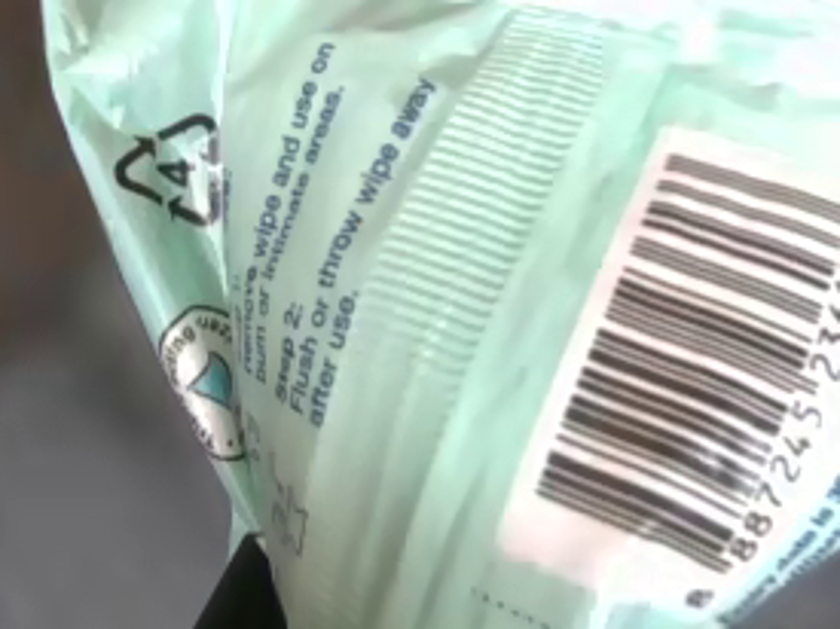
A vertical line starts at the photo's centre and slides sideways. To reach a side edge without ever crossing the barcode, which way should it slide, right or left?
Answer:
left
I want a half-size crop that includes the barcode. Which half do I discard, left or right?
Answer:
left
